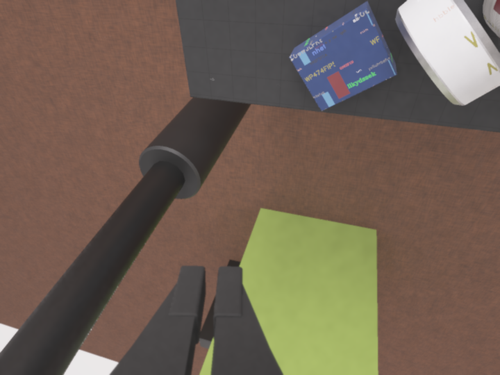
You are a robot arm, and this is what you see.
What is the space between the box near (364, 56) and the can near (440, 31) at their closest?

15 millimeters

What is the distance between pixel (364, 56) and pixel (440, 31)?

72 millimeters

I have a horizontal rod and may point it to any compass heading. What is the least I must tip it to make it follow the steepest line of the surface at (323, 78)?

0 degrees

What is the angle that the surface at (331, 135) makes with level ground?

0 degrees

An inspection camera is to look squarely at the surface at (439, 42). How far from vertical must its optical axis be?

28 degrees

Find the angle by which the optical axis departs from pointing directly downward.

44 degrees

